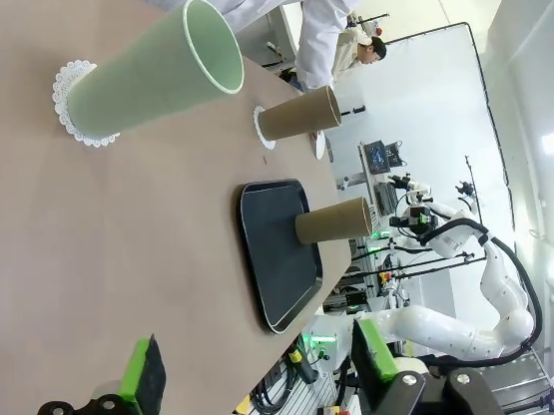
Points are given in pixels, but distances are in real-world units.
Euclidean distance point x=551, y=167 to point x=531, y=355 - 2.2 metres
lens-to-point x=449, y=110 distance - 3.4 metres
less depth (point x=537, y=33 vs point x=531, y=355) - point x=537, y=33
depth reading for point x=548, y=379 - 2.8 metres
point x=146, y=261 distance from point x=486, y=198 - 3.7 metres
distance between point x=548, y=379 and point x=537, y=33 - 3.6 metres
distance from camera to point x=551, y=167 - 3.0 metres
